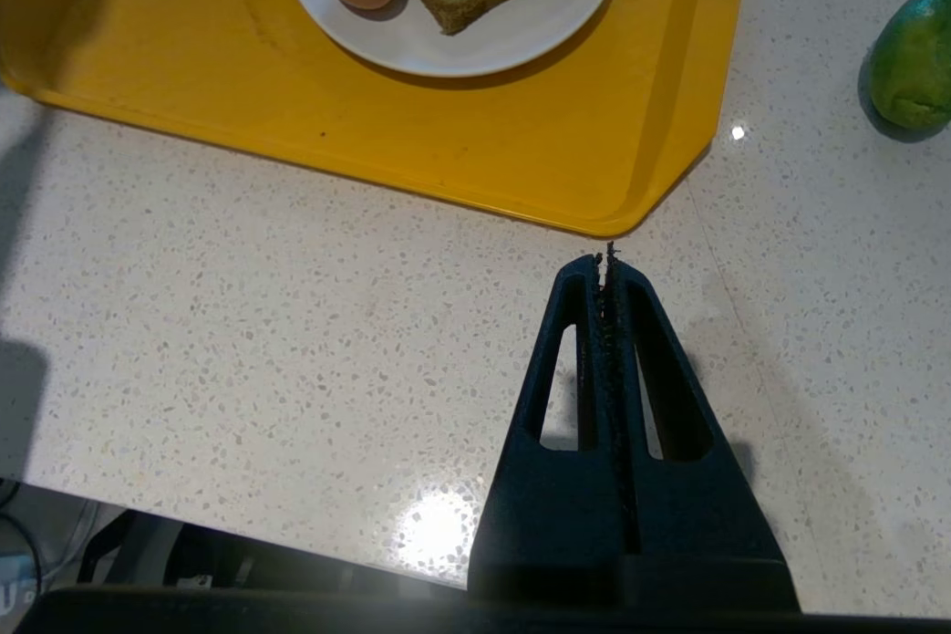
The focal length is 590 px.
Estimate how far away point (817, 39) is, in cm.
35.9
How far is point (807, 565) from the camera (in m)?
0.288
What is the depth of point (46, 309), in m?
0.309
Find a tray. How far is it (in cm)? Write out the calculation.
Position in the image: (554, 142)
Opposite edges: (62, 106), (719, 106)
Size in the image = 719 - 62 = 657 px
Physical size ~ 35.7 cm
Distance = focal length * physical size / size in the image = 590 * 35.7 / 657 = 32.1 cm
